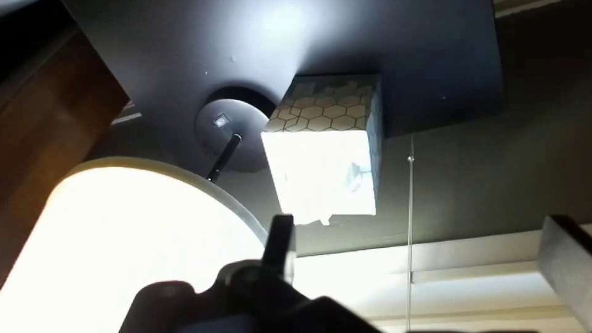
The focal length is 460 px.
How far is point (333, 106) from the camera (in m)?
0.488
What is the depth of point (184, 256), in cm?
36.0
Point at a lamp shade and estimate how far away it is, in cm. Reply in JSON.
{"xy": [142, 225], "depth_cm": 35.3}
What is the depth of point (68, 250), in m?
0.343
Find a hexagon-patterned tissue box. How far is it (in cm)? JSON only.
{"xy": [322, 134], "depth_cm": 45.6}
